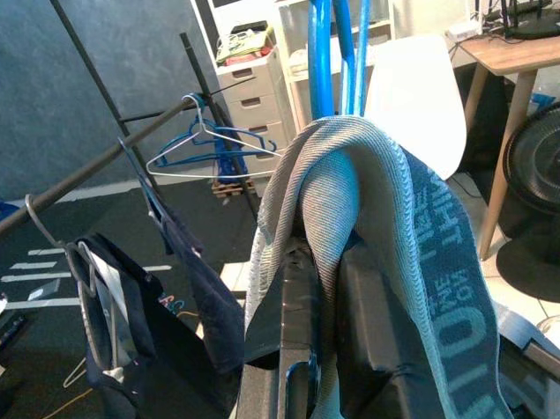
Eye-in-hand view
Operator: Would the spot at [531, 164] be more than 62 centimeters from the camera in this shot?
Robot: yes
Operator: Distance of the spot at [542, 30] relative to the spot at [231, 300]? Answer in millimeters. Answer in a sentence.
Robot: In the real scene, the spot at [231, 300] and the spot at [542, 30] are separated by 1100 millimeters, point to point.
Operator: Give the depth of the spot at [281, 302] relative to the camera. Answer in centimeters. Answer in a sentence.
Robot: Along the camera's viewing axis, the spot at [281, 302] is 7.0 centimeters out.
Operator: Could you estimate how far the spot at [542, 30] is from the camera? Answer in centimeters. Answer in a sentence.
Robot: The camera sees the spot at [542, 30] at a depth of 97.7 centimeters.
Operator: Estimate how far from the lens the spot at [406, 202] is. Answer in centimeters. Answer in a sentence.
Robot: Along the camera's viewing axis, the spot at [406, 202] is 9.2 centimeters out.
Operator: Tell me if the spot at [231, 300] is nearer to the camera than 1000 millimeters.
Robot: yes
